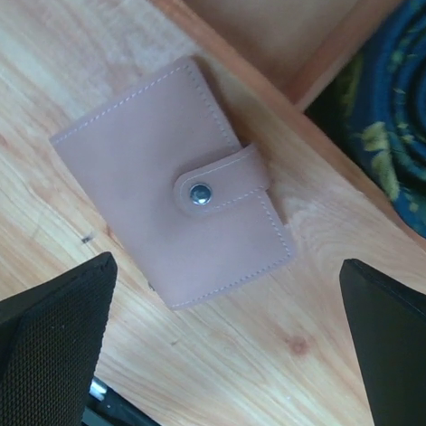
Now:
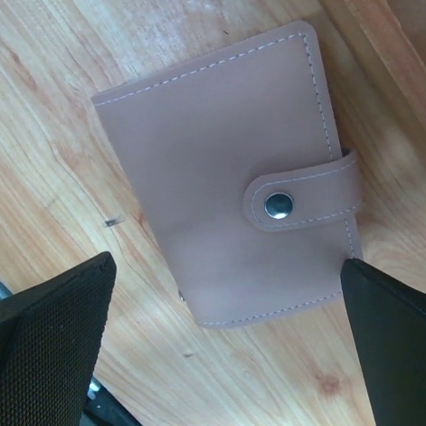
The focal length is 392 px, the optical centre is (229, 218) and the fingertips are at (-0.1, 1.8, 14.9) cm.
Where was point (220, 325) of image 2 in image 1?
[185, 304]
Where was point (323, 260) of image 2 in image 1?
[253, 233]
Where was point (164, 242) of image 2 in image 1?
[126, 243]
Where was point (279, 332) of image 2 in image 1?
[243, 306]
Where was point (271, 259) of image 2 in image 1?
[210, 240]
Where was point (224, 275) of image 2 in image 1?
[181, 261]
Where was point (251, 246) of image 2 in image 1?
[192, 231]
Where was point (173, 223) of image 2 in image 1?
[129, 226]
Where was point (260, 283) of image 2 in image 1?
[208, 261]
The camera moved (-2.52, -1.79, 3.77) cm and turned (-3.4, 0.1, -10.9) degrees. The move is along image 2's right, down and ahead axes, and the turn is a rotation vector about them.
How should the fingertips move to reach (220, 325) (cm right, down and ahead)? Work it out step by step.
Same point in image 1: (185, 304)
Lens distortion: small
With the camera's turn undone = (185, 304) rotated by (3.4, -0.1, 10.9) degrees = (172, 270)
Parallax in y = 270 - 325 = -55 px
Pixels from centre = 270 - 218 = 52 px
Depth = (focal length * move down - pixels from centre * move ahead) / parallax = (392 * (-1.79) - 52 * 3.77) / (-55) = (-701.68 - 196.04) / (-55) = -897.72 / (-55) = 16.3 cm
Right of the camera = (x - centre x) * depth / focal length = (220 - 229) * 16.3 / 392 = -0.4 cm
Down from the camera = (y - centre y) * depth / focal length = (325 - 218) * 16.3 / 392 = 4.4 cm
Offset = (right, down, depth) - fingertips = (-0.4, 4.4, 16.3) - (-0.1, 1.8, 14.9) = (-0.3, 2.6, 1.4) cm
Would closing now pinch that exact spot? no
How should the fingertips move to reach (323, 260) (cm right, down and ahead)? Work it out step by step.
Same point in image 1: (253, 233)
Lens distortion: small
With the camera's turn undone = (253, 233) rotated by (3.4, -0.1, 10.9) degrees = (251, 214)
Parallax in x = 251 - 323 = -72 px
Pixels from centre = 251 - 229 = 22 px
Depth = (focal length * move right - pixels from centre * move ahead) / parallax = (392 * (-2.52) - 22 * 3.77) / (-72) = (-987.84 - 82.94) / (-72) = -1070.78 / (-72) = 14.9 cm
Right of the camera = (x - centre x) * depth / focal length = (323 - 229) * 14.9 / 392 = 3.6 cm
Down from the camera = (y - centre y) * depth / focal length = (260 - 218) * 14.9 / 392 = 1.6 cm
Offset = (right, down, depth) - fingertips = (3.6, 1.6, 14.9) - (-0.1, 1.8, 14.9) = (3.7, -0.2, 0.0) cm
Would closing now pinch that exact spot? maybe
